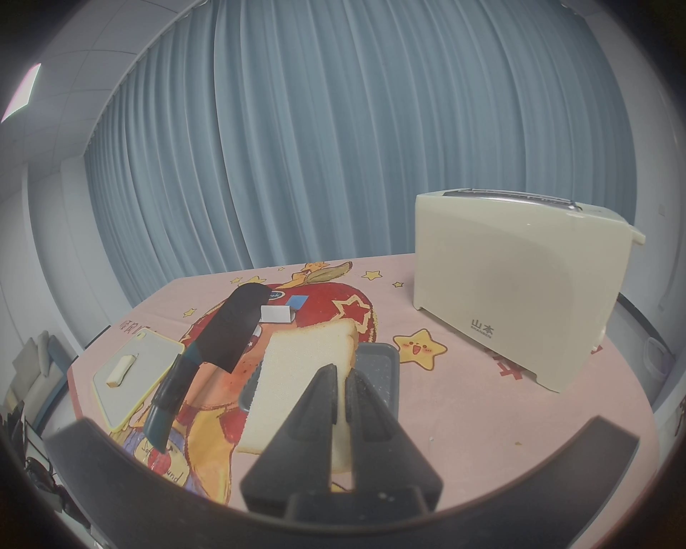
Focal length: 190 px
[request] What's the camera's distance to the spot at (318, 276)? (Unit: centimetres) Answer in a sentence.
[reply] I'd say 42.9 cm.
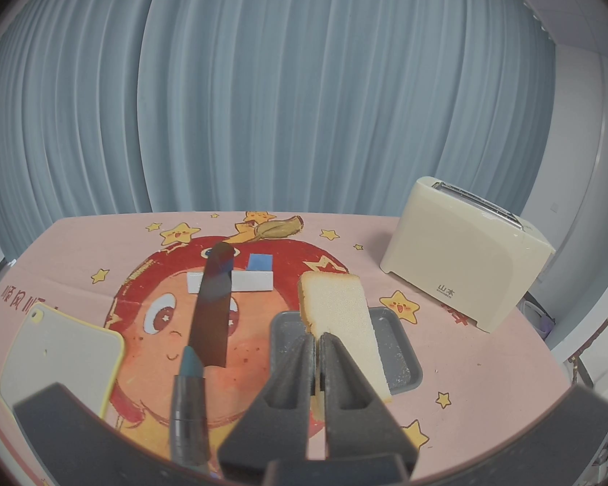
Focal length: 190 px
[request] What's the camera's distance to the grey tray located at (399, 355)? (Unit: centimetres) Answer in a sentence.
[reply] I'd say 17.7 cm.
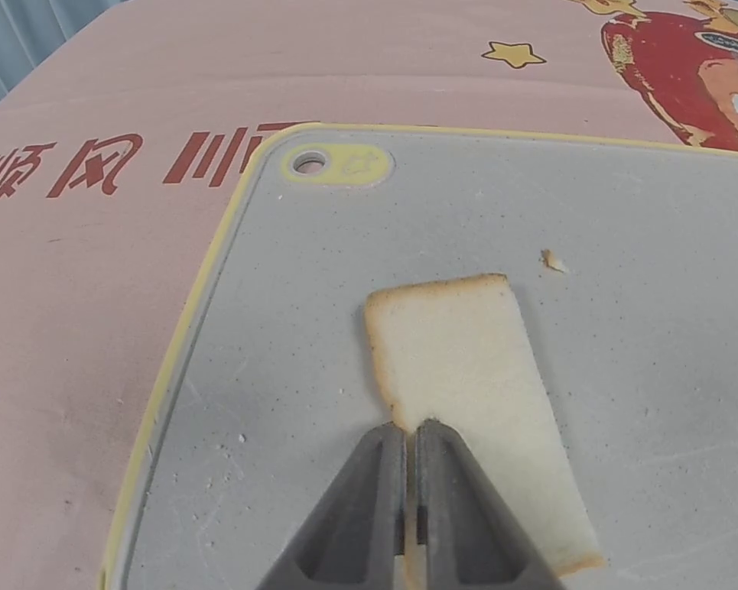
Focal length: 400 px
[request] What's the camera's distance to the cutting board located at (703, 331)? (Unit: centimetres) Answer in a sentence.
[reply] I'd say 10.2 cm.
